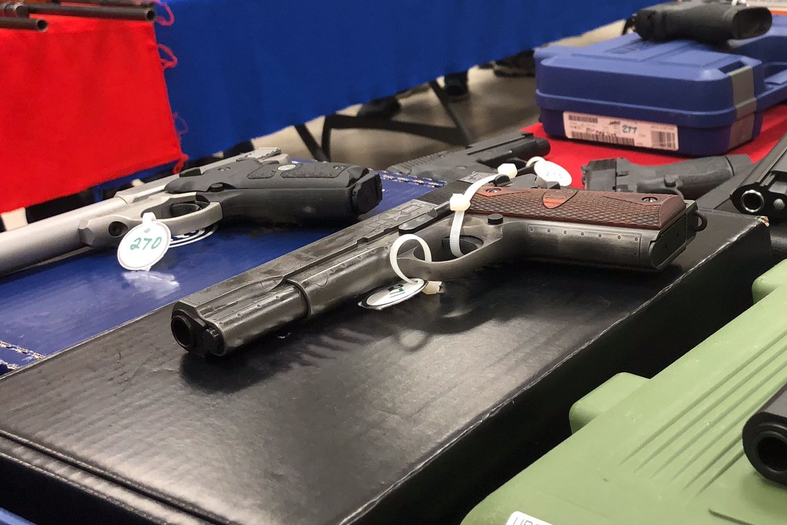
The checkered wood grip at <581, 206> is at a depth of twenty-three inches.
A straight line from the surface at <471, 265> to the checkered wood grip at <581, 206> would be two inches long.
Between the surface at <777, 520> and the 1911 pistol with wood grip at <433, 221>, the one more in the foreground is the surface at <777, 520>.
In the real scene, the 1911 pistol with wood grip at <433, 221> and the surface at <689, 476> are separated by eight inches, point to point.
In this image, the depth of the surface at <689, 476> is roughly seventeen inches.
The surface at <777, 520> and the surface at <93, 443> are nine inches apart.
The surface at <93, 443> is at a depth of eighteen inches.
Relative to the camera, the surface at <471, 265> sits at a depth of twenty-two inches.
